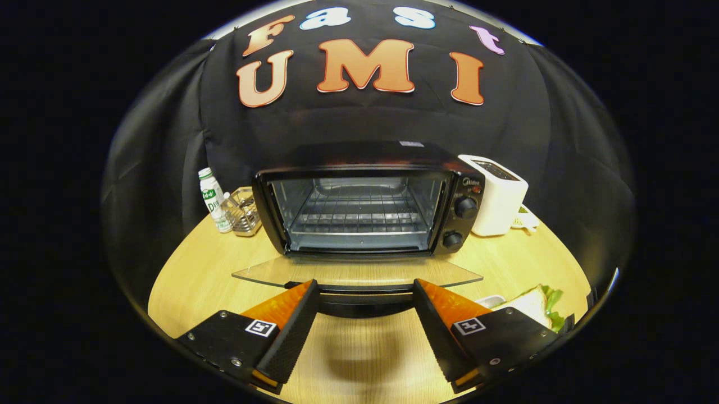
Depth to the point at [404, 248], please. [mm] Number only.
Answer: 292
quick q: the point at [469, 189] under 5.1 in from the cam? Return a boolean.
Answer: False
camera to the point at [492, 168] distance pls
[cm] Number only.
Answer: 36.1
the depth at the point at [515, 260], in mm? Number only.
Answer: 279
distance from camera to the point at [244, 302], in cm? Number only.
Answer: 21.3
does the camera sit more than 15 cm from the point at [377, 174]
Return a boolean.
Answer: True
